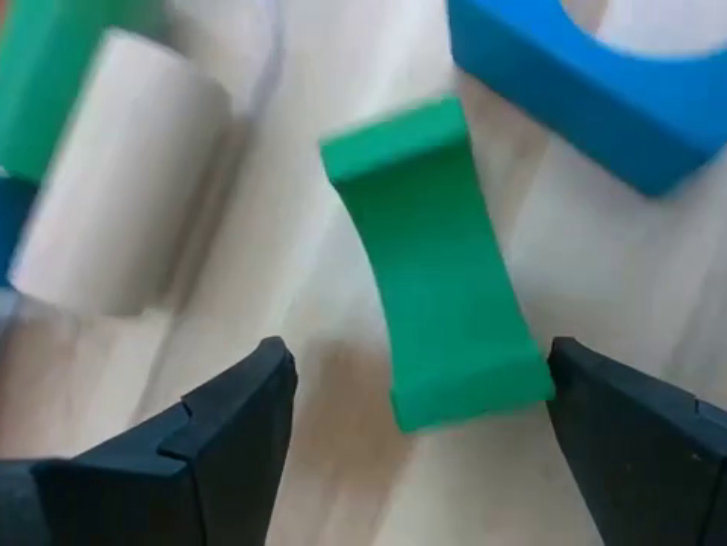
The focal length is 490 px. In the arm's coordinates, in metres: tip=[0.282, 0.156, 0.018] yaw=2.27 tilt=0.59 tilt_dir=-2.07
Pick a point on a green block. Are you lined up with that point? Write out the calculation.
Green block: at (470, 372)
Where the gripper would land: (418, 363)
Error right in the image ≈ 0.012 m
Error up in the image ≈ -0.001 m
Image right, in the arm's axes = (cos(yaw), sin(yaw)) = (cos(2.27), sin(2.27)) = (-0.644, 0.765)
Image up, in the arm's axes = (-sin(yaw), cos(yaw)) = (-0.765, -0.644)
Move = error right · image right + error up · image up = 0.012 · (-0.644, 0.765) + (-0.001) · (-0.765, -0.644) = (-0.007, 0.010) m
New position = tip + move = (0.282, 0.156) + (-0.007, 0.010) = (0.275, 0.166) m
Length of the move = √((-0.007)² + 0.010²) = 0.012 m
Lined up (within 0.02 m)? 0.012 < 0.02, so yes
